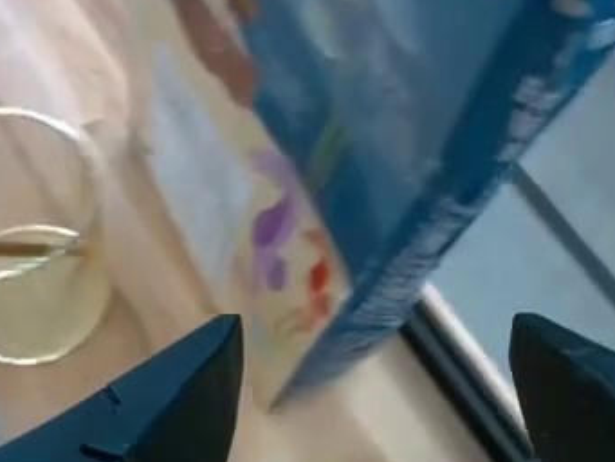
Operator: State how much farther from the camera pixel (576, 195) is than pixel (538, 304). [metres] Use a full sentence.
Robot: The additional distance from the camera to pixel (576, 195), beyond pixel (538, 304), is 0.248 metres.
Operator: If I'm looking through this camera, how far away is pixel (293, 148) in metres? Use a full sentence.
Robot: In this image, the depth of pixel (293, 148) is roughly 0.190 metres.
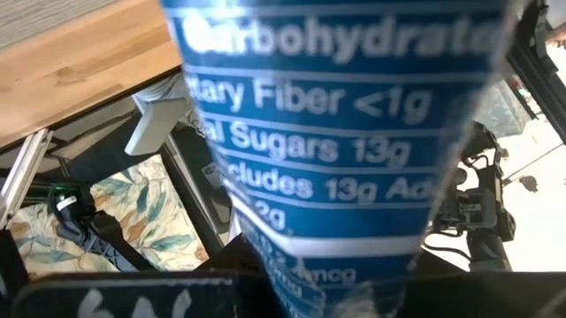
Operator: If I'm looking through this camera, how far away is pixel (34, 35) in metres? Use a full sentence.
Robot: In this image, the depth of pixel (34, 35) is roughly 0.283 metres.
